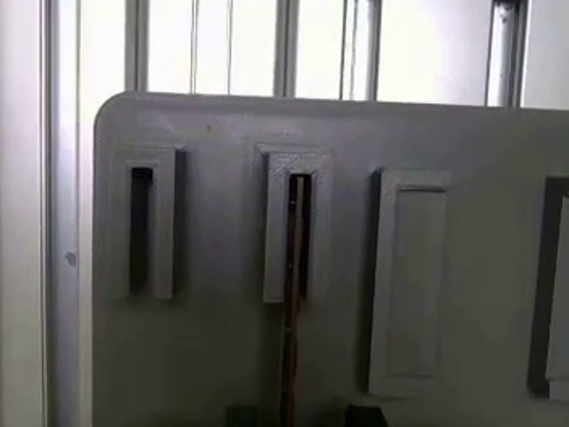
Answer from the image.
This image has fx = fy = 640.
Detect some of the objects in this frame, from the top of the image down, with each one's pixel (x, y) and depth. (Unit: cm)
- gray rectangular block: [160, 162], 14.4 cm
- gray rectangular block: [282, 165], 15.0 cm
- gray rectangular block: [413, 204], 16.0 cm

